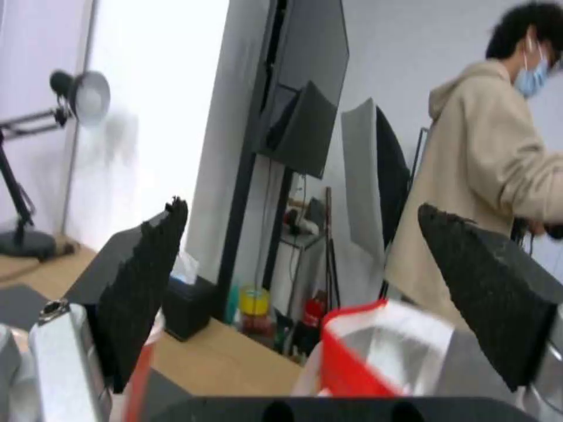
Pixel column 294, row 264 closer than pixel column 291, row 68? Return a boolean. False
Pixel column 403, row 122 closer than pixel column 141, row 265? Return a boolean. False
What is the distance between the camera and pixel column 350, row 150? 183.8 cm
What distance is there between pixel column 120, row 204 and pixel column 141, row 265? 102.9 cm
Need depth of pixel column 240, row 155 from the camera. 97.4 cm
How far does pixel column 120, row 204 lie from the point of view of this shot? 97.9 cm
